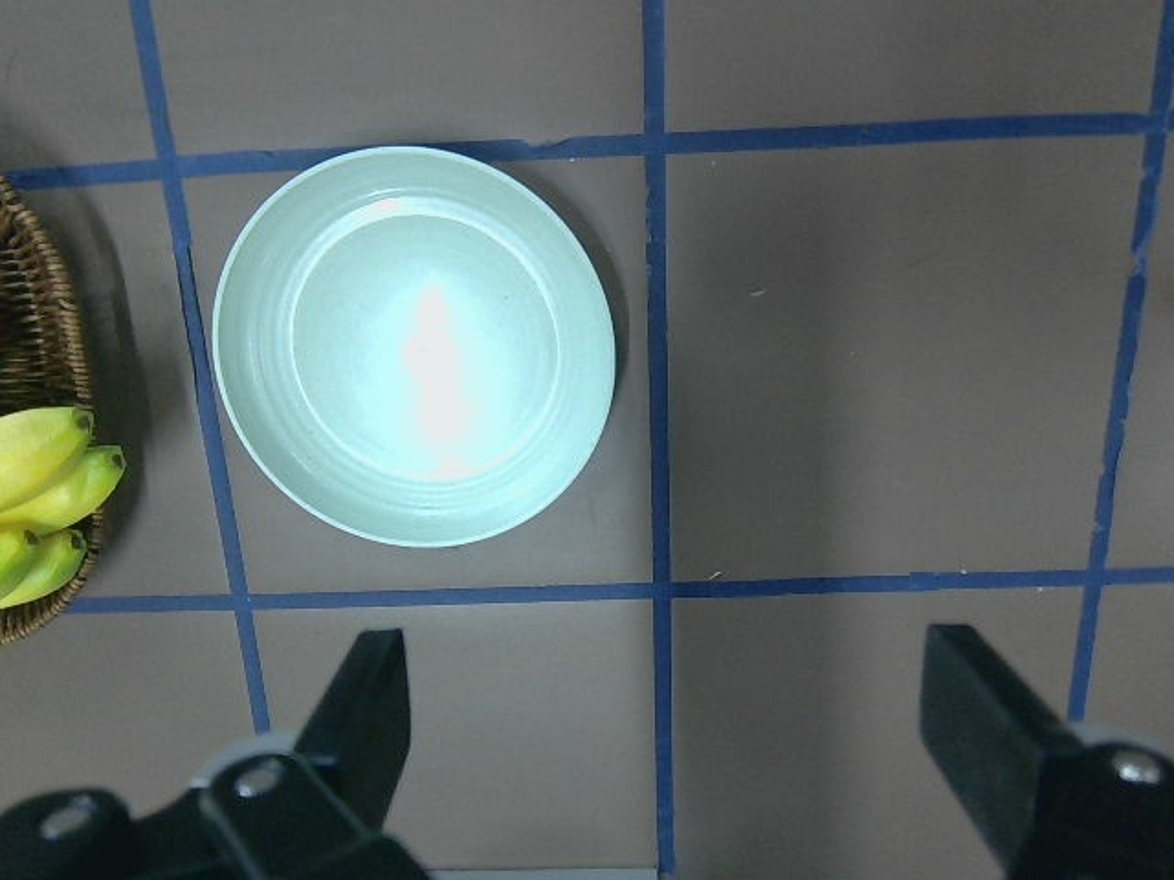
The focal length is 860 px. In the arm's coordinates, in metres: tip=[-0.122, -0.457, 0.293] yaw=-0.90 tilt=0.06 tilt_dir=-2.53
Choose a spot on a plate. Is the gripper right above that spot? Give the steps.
Plate: pixel (413, 343)
Going straight down, the gripper lands at: (638, 363)
Offset right in the image ≈ -0.114 m
Offset up in the image ≈ 0.013 m
Image right, in the arm's axes = (cos(yaw), sin(yaw)) = (cos(-0.90), sin(-0.90)) = (0.622, -0.783)
Image up, in the arm's axes = (-sin(yaw), cos(yaw)) = (0.783, 0.622)
Move = offset right × image right + offset up × image up = -0.114 × (0.622, -0.783) + 0.013 × (0.783, 0.622) = (-0.061, 0.097) m
New position = tip + move = (-0.122, -0.457) + (-0.061, 0.097) = (-0.183, -0.360) m
Distance to move = √((-0.061)² + 0.097²) = 0.115 m
Lined up (within 0.02 m)? 0.115 ≥ 0.02, so no
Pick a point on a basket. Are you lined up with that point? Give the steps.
Basket: pixel (43, 352)
Going straight down, the gripper lands at: (638, 363)
Offset right in the image ≈ -0.303 m
Offset up in the image ≈ 0.011 m
Image right, in the arm's axes = (cos(yaw), sin(yaw)) = (cos(-0.90), sin(-0.90)) = (0.622, -0.783)
Image up, in the arm's axes = (-sin(yaw), cos(yaw)) = (0.783, 0.622)
Move = offset right × image right + offset up × image up = -0.303 × (0.622, -0.783) + 0.011 × (0.783, 0.622) = (-0.180, 0.244) m
New position = tip + move = (-0.122, -0.457) + (-0.180, 0.244) = (-0.302, -0.213) m
Distance to move = √((-0.180)² + 0.244²) = 0.303 m
Lined up (within 0.02 m)? 0.303 ≥ 0.02, so no
